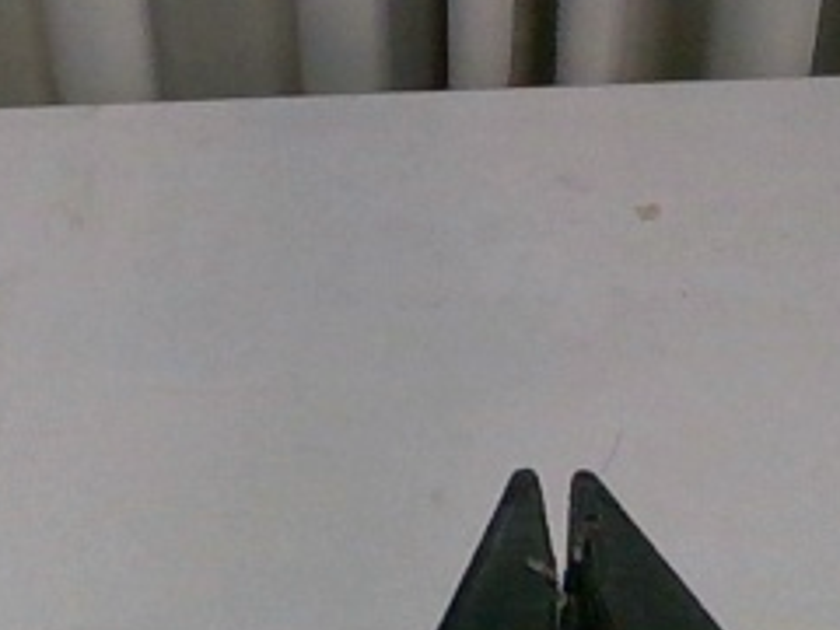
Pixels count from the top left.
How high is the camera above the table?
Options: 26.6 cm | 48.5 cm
26.6 cm
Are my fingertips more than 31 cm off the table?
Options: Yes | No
No
